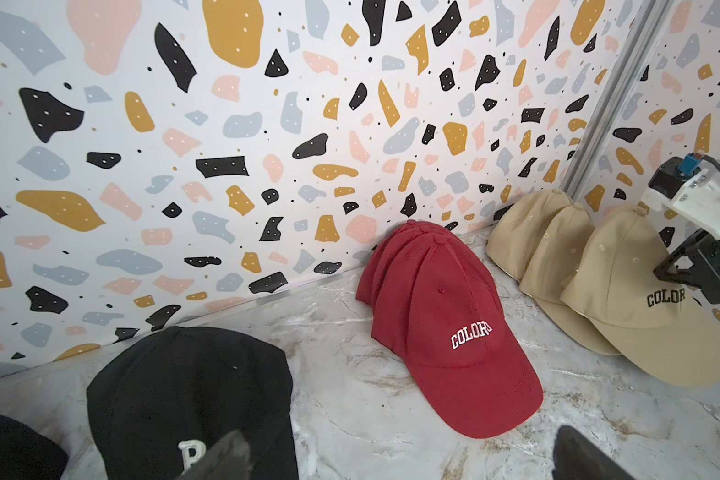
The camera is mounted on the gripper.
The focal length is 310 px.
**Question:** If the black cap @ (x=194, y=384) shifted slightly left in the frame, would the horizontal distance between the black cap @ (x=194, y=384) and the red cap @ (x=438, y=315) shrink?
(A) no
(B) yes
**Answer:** (A)

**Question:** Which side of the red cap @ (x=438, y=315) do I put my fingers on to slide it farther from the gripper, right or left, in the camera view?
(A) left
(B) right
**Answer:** (A)

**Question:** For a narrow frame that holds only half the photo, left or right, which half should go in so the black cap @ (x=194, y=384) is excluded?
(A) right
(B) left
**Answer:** (A)

